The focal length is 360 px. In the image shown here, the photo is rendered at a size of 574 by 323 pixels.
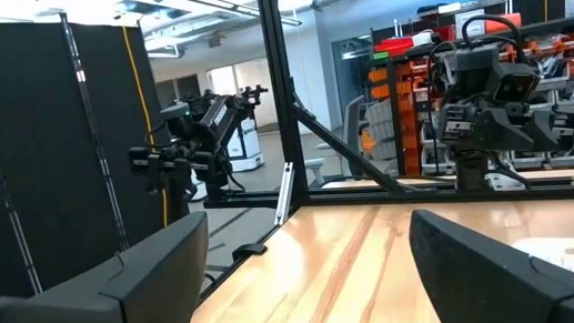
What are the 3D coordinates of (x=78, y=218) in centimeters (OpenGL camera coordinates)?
(-124.0, -33.6, -208.0)

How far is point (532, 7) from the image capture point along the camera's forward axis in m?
3.26

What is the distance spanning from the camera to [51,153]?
6.500 feet

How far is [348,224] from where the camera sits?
2.302 ft

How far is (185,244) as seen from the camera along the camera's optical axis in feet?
0.28

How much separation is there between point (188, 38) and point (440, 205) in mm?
4683

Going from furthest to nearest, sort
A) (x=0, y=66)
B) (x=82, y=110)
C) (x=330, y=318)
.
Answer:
(x=82, y=110) → (x=0, y=66) → (x=330, y=318)

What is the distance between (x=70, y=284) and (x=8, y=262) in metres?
2.28

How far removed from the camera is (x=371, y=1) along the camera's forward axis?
15.051 ft

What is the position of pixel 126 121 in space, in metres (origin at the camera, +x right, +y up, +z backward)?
(-1.068, 0.265, -2.347)

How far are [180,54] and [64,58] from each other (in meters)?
2.91

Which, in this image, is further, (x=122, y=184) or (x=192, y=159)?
(x=122, y=184)

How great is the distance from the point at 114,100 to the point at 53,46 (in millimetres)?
450

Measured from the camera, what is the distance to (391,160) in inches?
107.35

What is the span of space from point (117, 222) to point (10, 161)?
0.69 metres

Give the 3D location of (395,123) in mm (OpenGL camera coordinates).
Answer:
(764, 266, -2578)

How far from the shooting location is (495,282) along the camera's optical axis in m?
0.07

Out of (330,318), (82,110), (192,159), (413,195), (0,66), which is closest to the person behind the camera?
(330,318)

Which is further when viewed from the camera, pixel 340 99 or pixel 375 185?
pixel 340 99

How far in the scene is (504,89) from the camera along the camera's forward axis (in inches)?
21.01

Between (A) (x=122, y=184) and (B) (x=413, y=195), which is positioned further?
(A) (x=122, y=184)

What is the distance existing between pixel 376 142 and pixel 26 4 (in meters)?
3.50

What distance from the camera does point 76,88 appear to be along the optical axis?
208.7 cm
